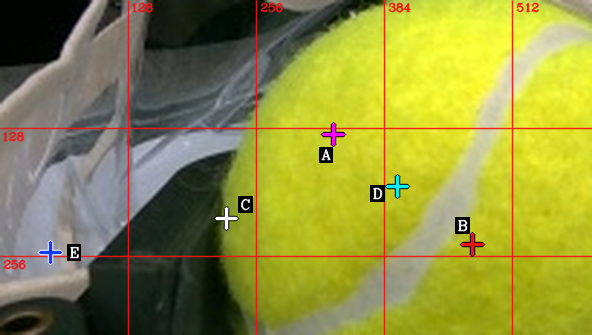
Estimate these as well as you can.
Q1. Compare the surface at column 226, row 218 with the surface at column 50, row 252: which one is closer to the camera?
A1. Going with the surface at column 226, row 218.

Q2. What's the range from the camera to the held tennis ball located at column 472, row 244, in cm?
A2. I'd say 5.8 centimetres.

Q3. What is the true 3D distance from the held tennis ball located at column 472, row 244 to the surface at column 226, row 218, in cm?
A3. 3.3 centimetres

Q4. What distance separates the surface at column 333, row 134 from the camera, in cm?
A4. I'd estimate 6.6 centimetres.

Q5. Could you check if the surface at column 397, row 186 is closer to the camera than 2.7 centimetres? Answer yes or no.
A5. No.

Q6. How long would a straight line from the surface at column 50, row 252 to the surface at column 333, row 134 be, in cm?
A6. It's about 35.7 centimetres.

